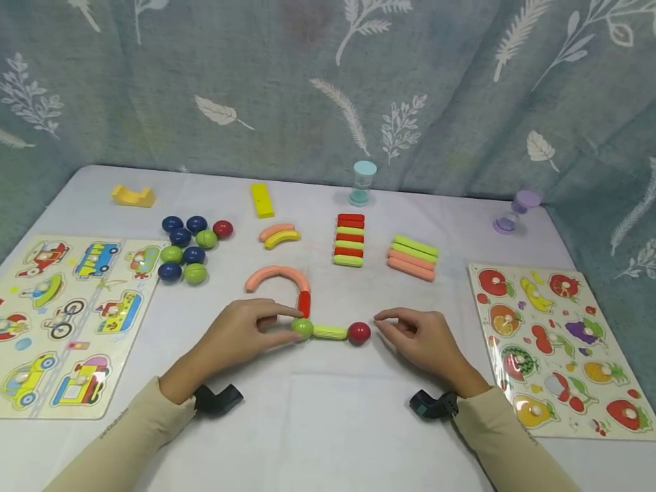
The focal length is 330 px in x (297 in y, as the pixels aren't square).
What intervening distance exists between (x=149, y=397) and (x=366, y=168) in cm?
49.5

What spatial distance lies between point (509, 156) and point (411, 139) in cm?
22.4

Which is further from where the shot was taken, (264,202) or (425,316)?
(264,202)

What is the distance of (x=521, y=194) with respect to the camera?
23.56 inches

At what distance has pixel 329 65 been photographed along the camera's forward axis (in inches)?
20.58

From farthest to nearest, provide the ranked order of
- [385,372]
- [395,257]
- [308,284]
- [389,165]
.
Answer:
[389,165] → [395,257] → [308,284] → [385,372]

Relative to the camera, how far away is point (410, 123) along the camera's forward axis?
0.583m

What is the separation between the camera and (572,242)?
640 mm

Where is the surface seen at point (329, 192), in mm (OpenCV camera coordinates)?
(4, -125, 696)

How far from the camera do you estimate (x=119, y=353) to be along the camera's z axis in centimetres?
46.6

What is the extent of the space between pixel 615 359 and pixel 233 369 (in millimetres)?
590

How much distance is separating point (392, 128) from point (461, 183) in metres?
0.224

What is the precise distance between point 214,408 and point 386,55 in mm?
614

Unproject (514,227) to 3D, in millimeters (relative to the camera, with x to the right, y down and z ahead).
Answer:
(384, -43, 666)

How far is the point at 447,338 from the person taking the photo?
457 millimetres

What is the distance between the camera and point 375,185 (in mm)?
710

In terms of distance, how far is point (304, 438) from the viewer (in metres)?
0.415

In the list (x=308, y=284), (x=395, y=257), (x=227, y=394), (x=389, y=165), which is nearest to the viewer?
(x=227, y=394)

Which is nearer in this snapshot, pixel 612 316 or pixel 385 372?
pixel 385 372

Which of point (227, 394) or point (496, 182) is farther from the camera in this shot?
point (496, 182)

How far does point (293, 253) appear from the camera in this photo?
596mm

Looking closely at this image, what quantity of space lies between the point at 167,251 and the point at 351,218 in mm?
330

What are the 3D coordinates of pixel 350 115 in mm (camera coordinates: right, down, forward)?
(42, -263, 596)
